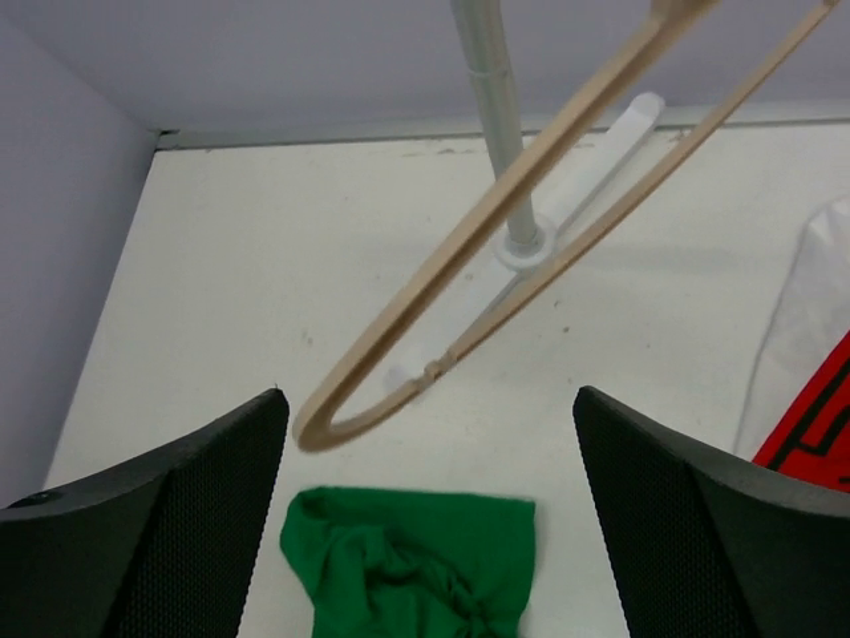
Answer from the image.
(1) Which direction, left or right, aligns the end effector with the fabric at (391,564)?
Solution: left
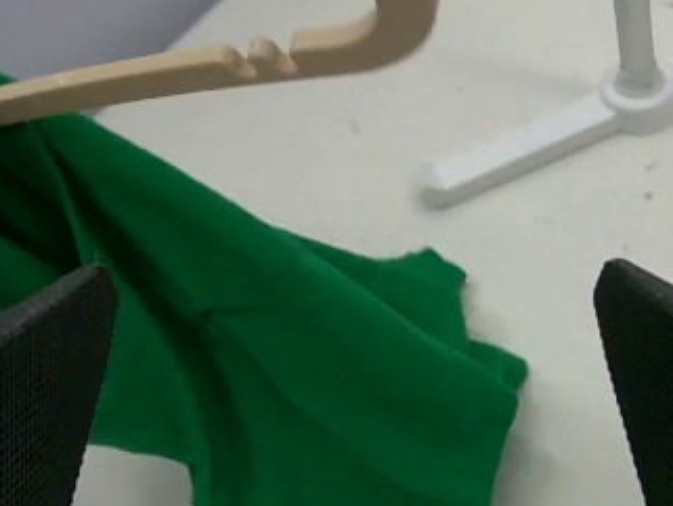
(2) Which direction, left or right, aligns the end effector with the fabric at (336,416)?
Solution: left
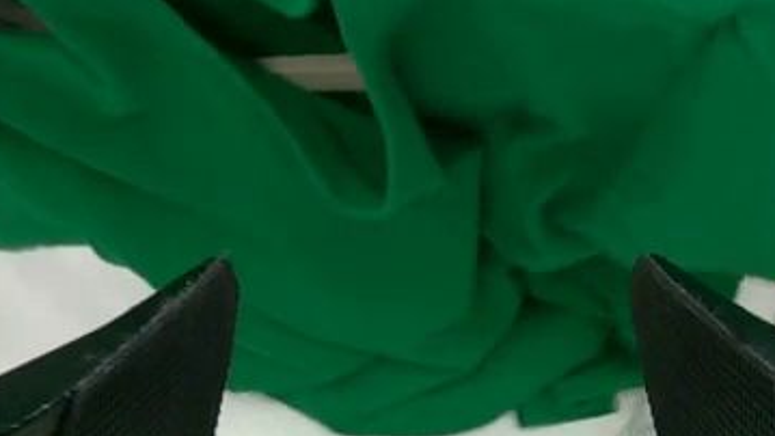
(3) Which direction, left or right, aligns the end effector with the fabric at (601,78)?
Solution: right
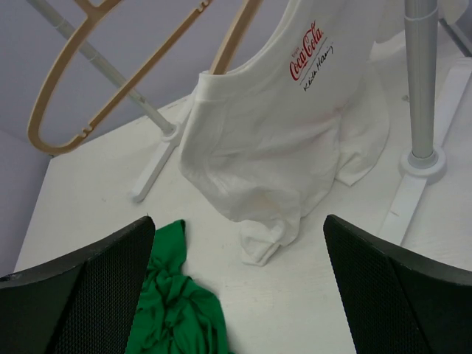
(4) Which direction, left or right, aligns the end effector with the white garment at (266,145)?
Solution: right
